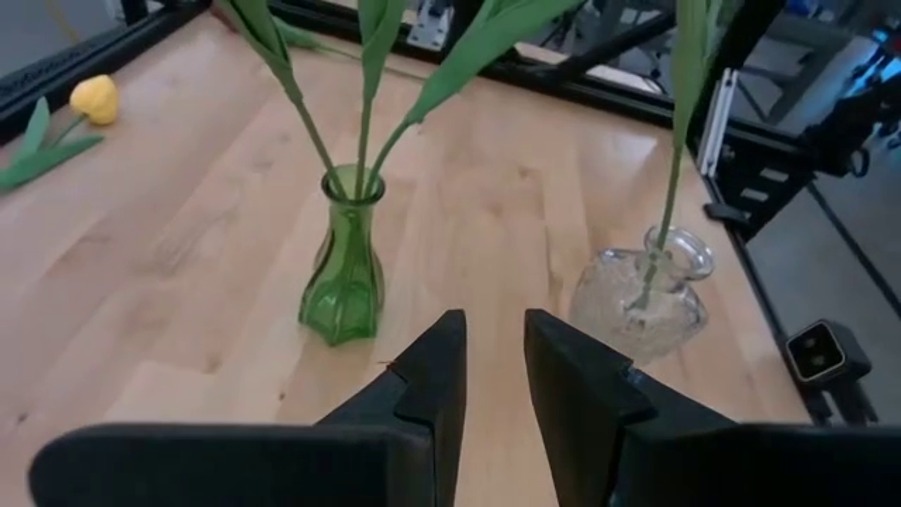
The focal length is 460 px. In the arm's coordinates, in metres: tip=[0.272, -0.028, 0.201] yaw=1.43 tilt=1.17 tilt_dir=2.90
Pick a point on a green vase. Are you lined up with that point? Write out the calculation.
Green vase: pixel (342, 302)
Where the gripper would land if lowered straight down: below the image
Offset right in the image ≈ -0.050 m
Offset up in the image ≈ 0.138 m
Image right, in the arm's axes = (cos(yaw), sin(yaw)) = (cos(1.43), sin(1.43)) = (0.140, 0.990)
Image up, in the arm's axes = (-sin(yaw), cos(yaw)) = (-0.990, 0.140)
Move = offset right × image right + offset up × image up = -0.050 × (0.140, 0.990) + 0.138 × (-0.990, 0.140) = (-0.144, -0.030) m
New position = tip + move = (0.272, -0.028) + (-0.144, -0.030) = (0.128, -0.058) m
Length of the move = √((-0.144)² + (-0.030)²) = 0.147 m
Lined up (within 0.02 m)? 0.147 ≥ 0.02, so no
